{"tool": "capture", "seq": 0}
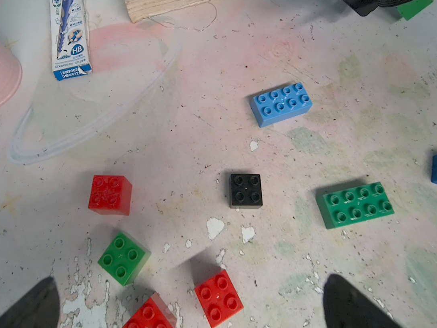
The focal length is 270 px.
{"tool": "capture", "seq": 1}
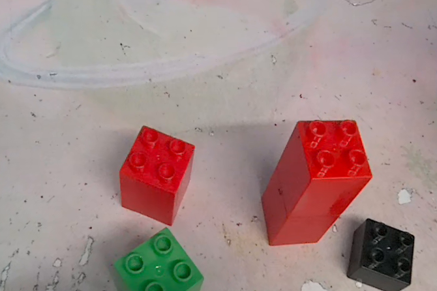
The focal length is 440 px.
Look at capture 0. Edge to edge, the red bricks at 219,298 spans 3.2 cm.
